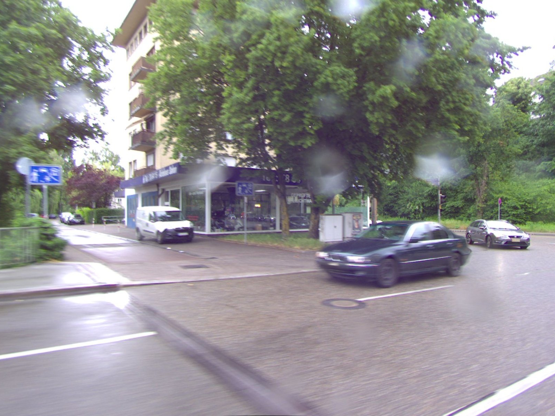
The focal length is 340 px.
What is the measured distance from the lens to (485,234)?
18.6 metres

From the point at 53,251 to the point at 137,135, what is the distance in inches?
727

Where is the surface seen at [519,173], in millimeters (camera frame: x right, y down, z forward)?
(29114, -3929, 42019)

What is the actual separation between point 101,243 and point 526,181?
42291 mm

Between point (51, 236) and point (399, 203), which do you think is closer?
point (51, 236)

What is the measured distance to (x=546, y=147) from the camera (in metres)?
45.4

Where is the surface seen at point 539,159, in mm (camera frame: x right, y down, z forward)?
(31962, -5734, 42727)

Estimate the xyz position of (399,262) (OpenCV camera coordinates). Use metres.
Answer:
(2.78, 1.20, 7.87)

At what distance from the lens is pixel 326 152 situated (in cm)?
1466

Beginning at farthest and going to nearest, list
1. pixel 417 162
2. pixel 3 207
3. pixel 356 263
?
pixel 3 207
pixel 417 162
pixel 356 263

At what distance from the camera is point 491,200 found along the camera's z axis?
39.1 metres

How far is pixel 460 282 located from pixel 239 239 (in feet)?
35.5

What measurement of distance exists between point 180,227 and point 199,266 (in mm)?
7954

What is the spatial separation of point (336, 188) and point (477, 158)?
3247cm

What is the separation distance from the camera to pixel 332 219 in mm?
15222

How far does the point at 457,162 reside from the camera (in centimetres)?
4078

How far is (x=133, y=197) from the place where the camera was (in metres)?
31.0

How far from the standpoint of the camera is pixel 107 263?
8995 millimetres

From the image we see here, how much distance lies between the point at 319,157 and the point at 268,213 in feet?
58.2

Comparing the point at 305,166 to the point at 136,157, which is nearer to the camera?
the point at 305,166

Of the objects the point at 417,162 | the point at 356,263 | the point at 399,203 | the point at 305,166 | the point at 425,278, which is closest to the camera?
the point at 356,263

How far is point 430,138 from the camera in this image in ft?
39.1
